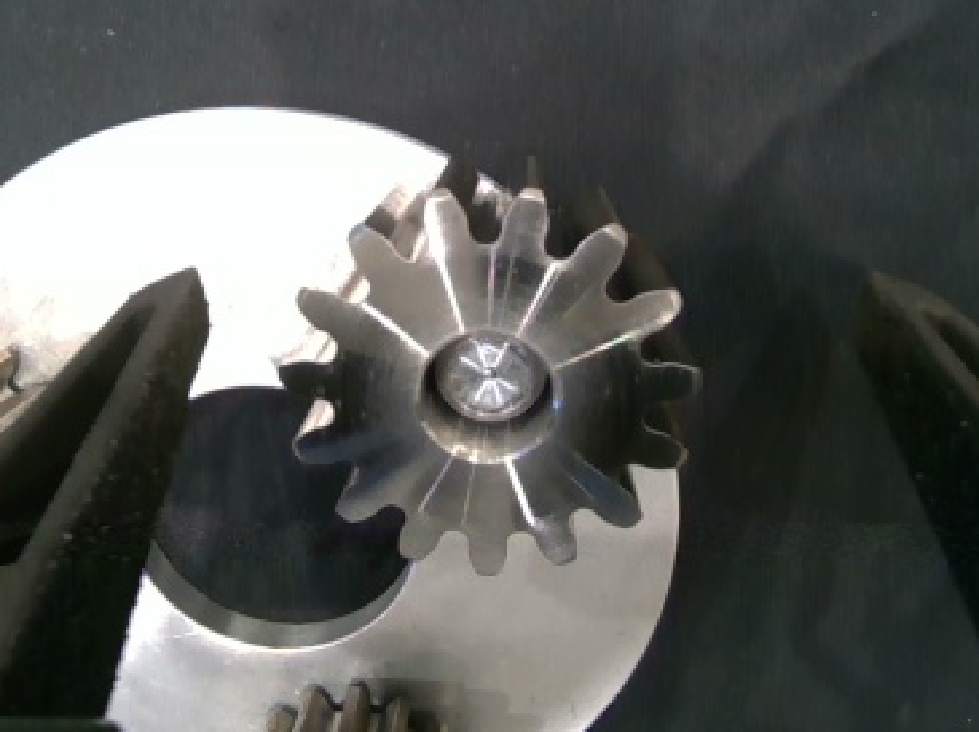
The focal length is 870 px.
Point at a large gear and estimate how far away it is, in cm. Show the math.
Location: (489, 382)
Endpoints: (456, 529), (532, 188)
Apparent size = sqrt((532 - 456)**2 + (529 - 188)**2) = 349 px
True size ~ 4.1 cm
Depth = focal length * true size / apparent size = 870 * 4.1 / 349 = 10.2 cm
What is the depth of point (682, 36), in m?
0.129
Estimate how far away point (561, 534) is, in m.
0.105
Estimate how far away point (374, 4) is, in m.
0.130
